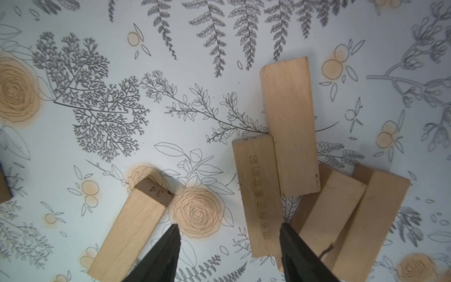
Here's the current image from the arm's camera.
I'm trying to aim at the plain wooden block seen at <285, 76> — tell me the sideways and up/down shift.
Needs 0.03 m to the right and 0.08 m up to point at the plain wooden block seen at <285, 76>.
What lateral offset do the fingertips have to make up to be aligned with the plain wooden bar seen at <149, 199>?
Best guess: 0.05 m to the left.
Q: Based on the wrist camera image, which vertical direction must the end effector shift to point directly at the plain wooden bar seen at <149, 199>?
Move up in the image.
How far in front of the tool tip does the plain wooden block seen at <285, 76> sit along the approach axis, ignoring sideways offset?
Around 0.03 m to go.
Quick one: depth of the plain wooden bar seen at <149, 199>?
The plain wooden bar seen at <149, 199> sits about 0.10 m away.
